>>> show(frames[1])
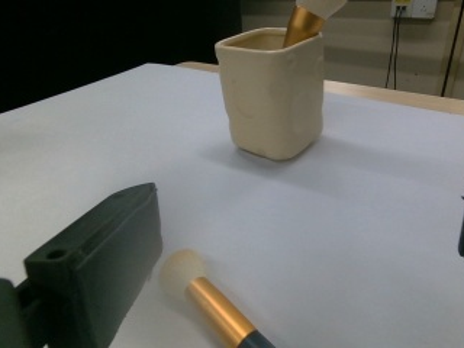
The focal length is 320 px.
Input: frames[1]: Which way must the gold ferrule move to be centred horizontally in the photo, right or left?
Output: Left.
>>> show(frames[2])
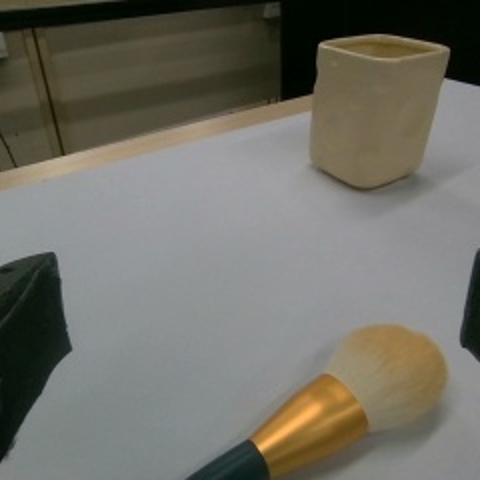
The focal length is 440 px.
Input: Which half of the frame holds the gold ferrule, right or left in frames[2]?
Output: Right.
